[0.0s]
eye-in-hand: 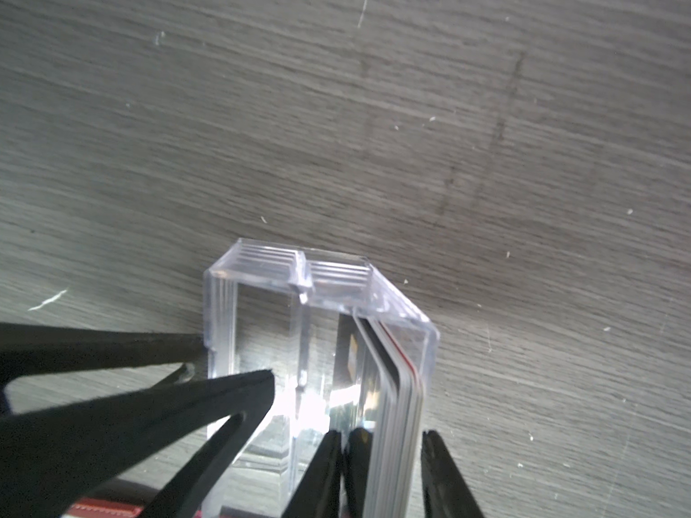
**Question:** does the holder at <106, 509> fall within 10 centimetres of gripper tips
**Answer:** no

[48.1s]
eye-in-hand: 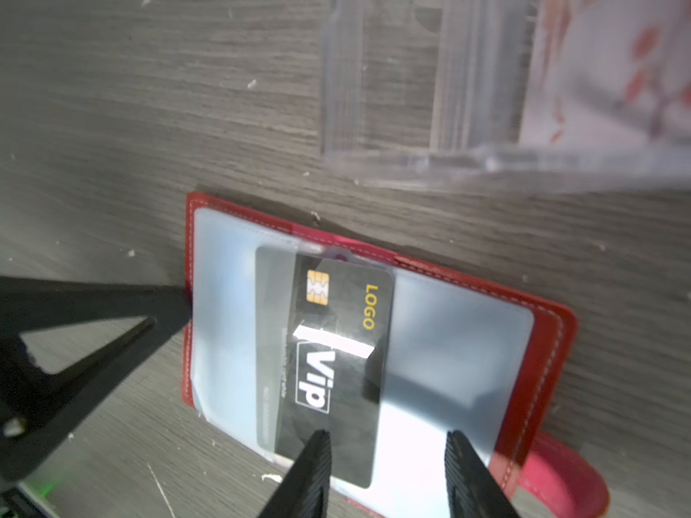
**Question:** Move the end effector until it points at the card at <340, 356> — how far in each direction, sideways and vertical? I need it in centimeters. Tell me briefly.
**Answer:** Approximately 1.7 centimetres left and 1.2 centimetres up.

